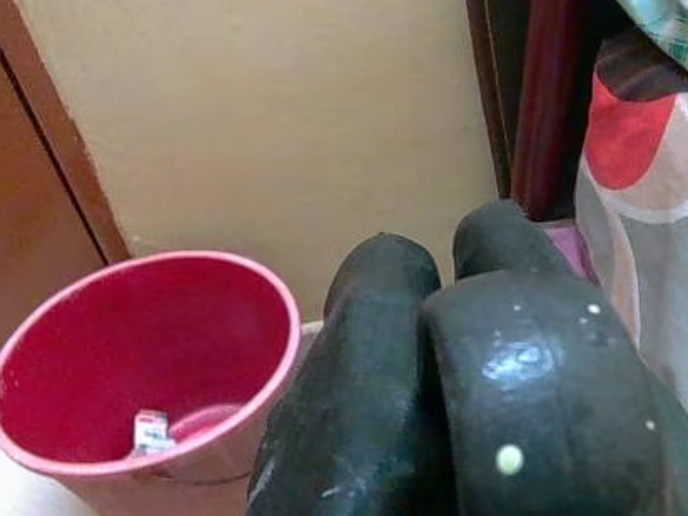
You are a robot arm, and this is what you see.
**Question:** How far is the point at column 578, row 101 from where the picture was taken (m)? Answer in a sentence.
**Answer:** The point at column 578, row 101 appears at a camera distance of 0.58 meters.

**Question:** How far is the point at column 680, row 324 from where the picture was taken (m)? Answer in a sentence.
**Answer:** The point at column 680, row 324 appears at a camera distance of 0.44 meters.

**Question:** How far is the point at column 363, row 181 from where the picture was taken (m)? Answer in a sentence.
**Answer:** The point at column 363, row 181 appears at a camera distance of 0.79 meters.

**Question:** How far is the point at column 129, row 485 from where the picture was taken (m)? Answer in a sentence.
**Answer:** The point at column 129, row 485 appears at a camera distance of 0.64 meters.

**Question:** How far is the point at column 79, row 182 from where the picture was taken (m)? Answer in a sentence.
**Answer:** The point at column 79, row 182 appears at a camera distance of 0.76 meters.

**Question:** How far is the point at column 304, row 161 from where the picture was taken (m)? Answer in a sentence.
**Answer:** The point at column 304, row 161 appears at a camera distance of 0.76 meters.

